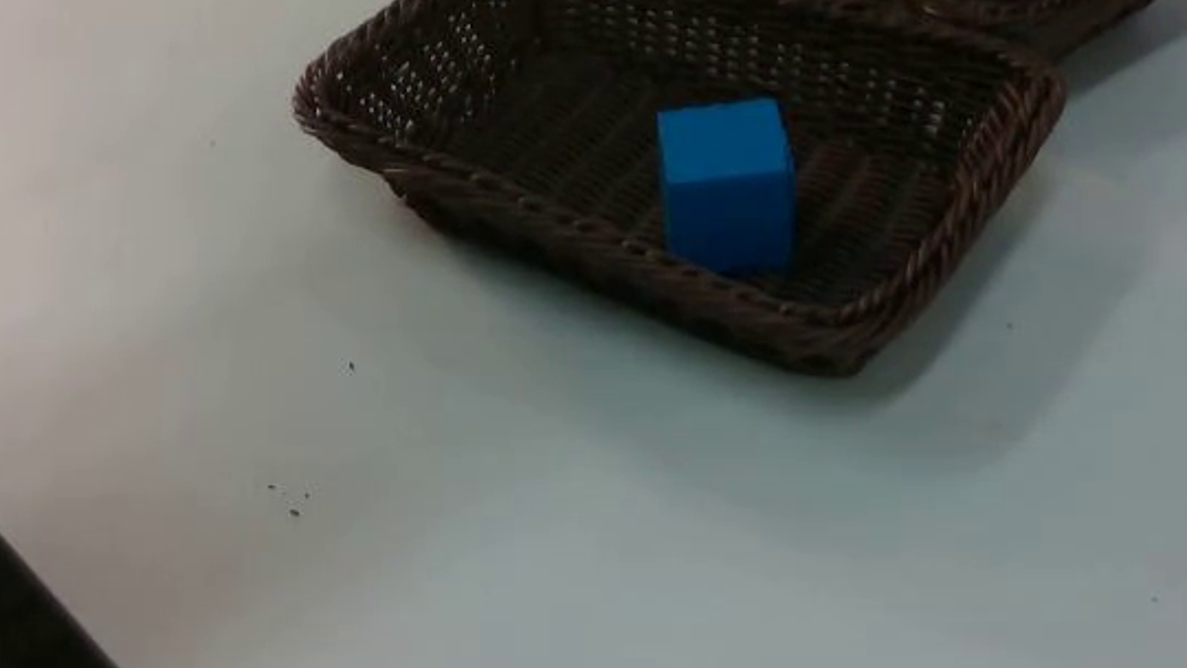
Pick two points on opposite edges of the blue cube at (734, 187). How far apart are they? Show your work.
Real size: about 5.1 cm
Edge pixels: (665, 194), (794, 182)
Size in the image = sqrt((794 - 665)^2 + (194 - 182)^2) = 130 px
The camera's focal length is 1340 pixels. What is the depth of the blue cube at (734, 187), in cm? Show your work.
Depth = focal length * real size / size in the image = 1340 * 5.1 / 130 = 52.6 cm
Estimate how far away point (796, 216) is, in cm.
58.5
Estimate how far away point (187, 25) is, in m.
0.737
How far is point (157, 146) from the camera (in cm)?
66.5
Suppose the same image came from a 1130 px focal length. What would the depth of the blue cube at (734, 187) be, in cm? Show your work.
Depth = focal length * real size / size in the image = 1130 * 5.1 / 130 = 44.3 cm
